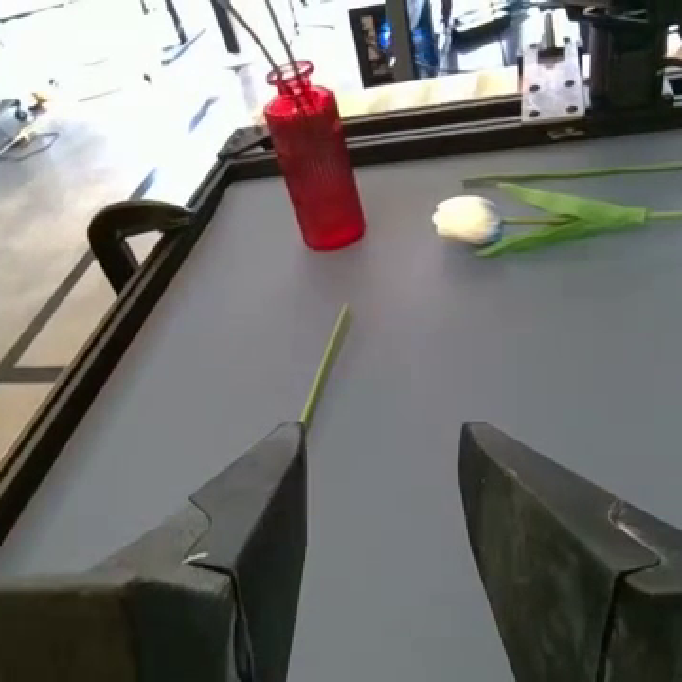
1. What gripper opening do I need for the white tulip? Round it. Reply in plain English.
About 0.04 metres across.
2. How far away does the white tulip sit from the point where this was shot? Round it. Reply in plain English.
I'd estimate 0.43 metres.
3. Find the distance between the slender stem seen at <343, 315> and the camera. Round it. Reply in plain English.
Its depth is about 0.42 metres.
